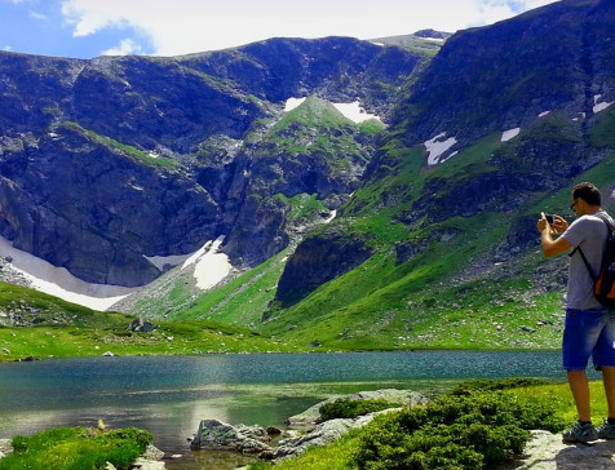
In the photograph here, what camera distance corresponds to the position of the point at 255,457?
36.2 m

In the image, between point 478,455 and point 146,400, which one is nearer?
point 478,455

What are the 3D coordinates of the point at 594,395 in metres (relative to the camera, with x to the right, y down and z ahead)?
(12.10, 6.83, 25.51)

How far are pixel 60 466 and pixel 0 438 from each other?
15.5 metres

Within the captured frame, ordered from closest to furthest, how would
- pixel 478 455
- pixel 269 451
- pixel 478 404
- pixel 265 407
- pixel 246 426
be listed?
1. pixel 478 455
2. pixel 478 404
3. pixel 269 451
4. pixel 246 426
5. pixel 265 407

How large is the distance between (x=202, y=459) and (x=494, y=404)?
2654 centimetres

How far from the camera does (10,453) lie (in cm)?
3483

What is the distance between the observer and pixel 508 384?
4609cm

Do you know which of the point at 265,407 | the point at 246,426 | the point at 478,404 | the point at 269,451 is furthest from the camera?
the point at 265,407

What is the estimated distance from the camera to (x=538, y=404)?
1534 cm

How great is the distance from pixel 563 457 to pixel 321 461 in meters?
10.6

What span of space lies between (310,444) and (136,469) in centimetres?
940

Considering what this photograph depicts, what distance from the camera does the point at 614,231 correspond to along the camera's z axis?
1268cm

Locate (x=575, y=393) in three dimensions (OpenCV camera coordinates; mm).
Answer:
(5585, 3326, 12628)

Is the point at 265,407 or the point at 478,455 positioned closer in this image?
the point at 478,455

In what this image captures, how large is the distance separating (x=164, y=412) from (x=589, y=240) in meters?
54.0

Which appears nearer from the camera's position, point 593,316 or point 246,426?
point 593,316

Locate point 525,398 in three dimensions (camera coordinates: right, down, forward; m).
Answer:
(5.79, 4.38, 16.11)

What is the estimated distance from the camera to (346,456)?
18.7 meters

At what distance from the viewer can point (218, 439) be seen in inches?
1583

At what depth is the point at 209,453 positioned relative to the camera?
37979mm

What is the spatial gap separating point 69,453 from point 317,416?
22848 mm

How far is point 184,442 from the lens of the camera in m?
42.7
